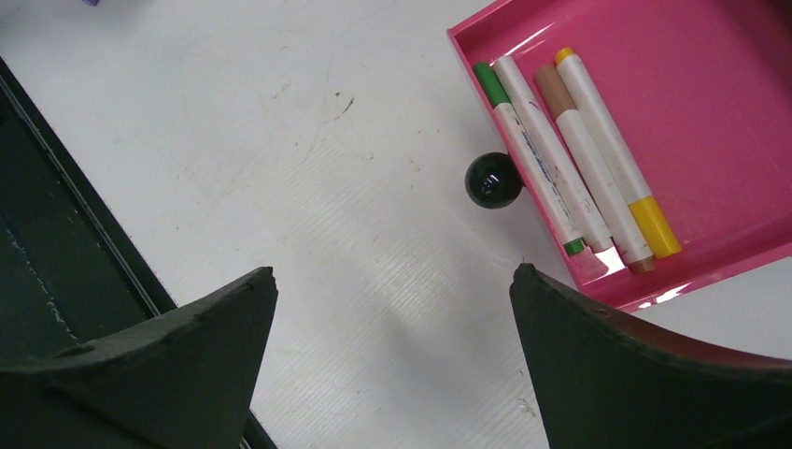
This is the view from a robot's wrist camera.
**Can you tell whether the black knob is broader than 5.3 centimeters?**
nope

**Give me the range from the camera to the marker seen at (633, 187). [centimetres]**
20.2

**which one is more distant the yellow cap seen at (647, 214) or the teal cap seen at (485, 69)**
teal cap

